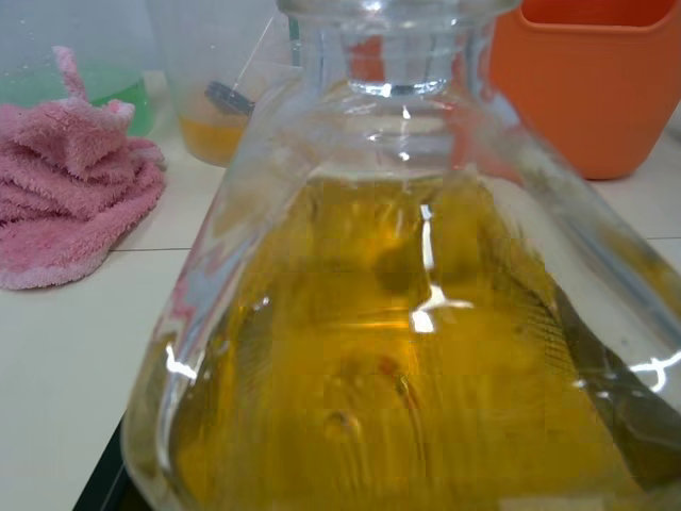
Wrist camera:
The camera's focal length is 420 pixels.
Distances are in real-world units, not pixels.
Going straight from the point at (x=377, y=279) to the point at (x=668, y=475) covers 0.067m.
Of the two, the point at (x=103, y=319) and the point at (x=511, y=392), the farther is the point at (x=103, y=319).
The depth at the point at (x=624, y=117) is 0.259m.
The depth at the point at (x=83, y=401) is 0.159m.
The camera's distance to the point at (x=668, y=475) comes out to 0.075m.
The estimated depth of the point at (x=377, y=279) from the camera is 0.103m.
